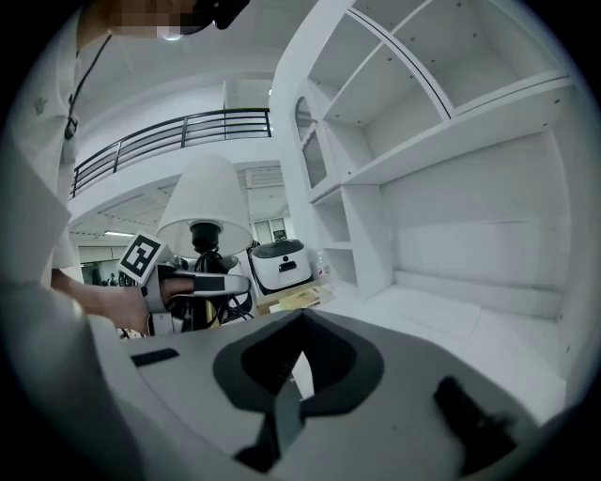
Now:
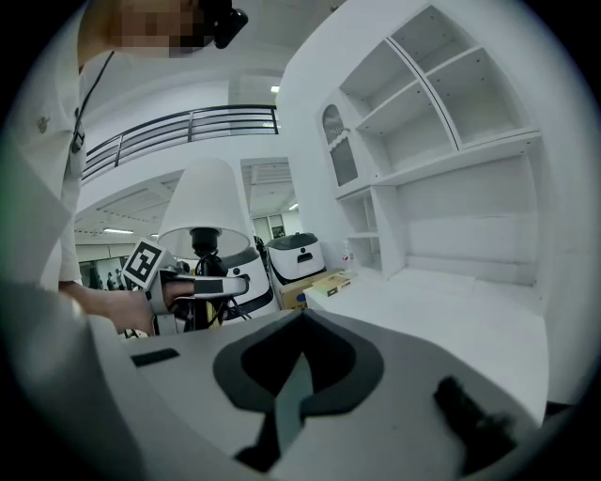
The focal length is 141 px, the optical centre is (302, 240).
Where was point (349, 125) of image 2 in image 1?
[316, 115]
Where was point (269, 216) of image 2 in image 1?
[270, 220]
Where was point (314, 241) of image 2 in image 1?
[299, 249]
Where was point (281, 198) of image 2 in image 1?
[281, 202]
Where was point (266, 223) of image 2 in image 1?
[267, 226]
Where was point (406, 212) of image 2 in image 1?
[392, 217]
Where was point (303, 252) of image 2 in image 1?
[286, 260]
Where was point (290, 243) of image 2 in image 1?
[272, 251]
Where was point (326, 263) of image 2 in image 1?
[312, 272]
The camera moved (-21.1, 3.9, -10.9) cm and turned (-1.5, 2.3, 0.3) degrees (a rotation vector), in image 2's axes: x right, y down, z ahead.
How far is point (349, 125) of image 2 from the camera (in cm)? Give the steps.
Match in image 1: (316, 115)
Lens distortion: too large to triangulate
Depth by eye ~ 62.2 cm
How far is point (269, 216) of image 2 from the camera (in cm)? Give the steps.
Match in image 1: (270, 220)
Lens distortion: small
Without the rotation = (270, 220) rotated by (1.5, -2.3, -0.3) degrees = (264, 216)
Disparity in x = 264 - 269 = -5 px, too small to triangulate
Depth by eye ~ 410.3 cm
